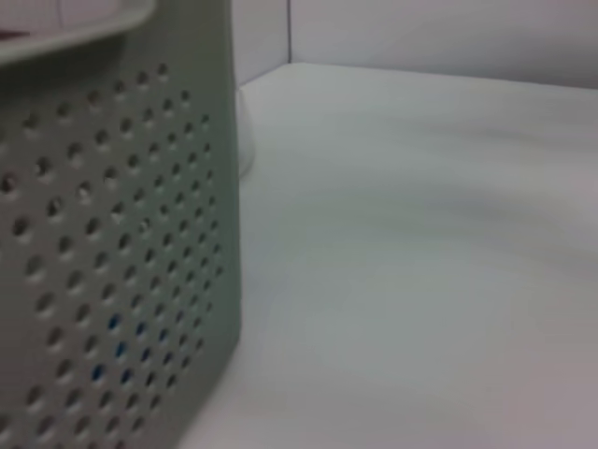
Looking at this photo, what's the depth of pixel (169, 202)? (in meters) I'd say 0.181 meters.
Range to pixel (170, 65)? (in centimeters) 16.7 centimeters from the camera.
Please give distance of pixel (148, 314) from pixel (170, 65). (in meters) About 0.076 meters, straight-line.
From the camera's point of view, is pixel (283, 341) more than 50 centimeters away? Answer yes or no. no
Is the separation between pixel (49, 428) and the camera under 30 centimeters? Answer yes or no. yes
